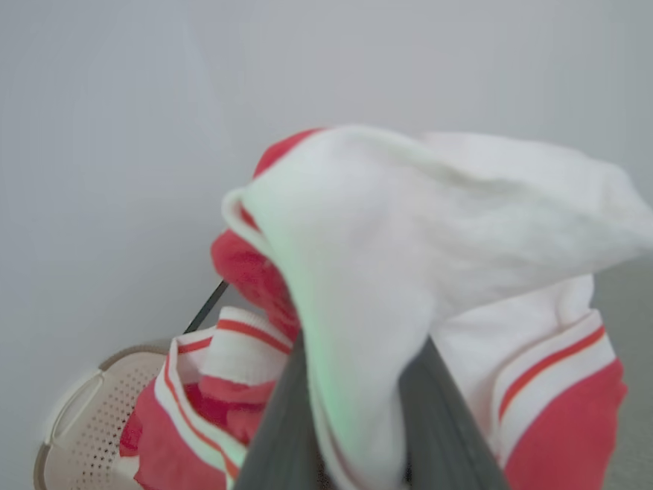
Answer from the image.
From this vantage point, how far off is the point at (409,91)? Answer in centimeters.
Approx. 44 centimeters
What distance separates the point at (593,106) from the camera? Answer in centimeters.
Approx. 35 centimeters
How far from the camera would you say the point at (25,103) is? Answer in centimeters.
Approx. 43 centimeters
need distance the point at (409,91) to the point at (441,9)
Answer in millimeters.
Approx. 99 millimeters
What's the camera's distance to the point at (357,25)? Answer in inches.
Approx. 16 inches
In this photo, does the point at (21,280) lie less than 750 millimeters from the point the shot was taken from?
Yes
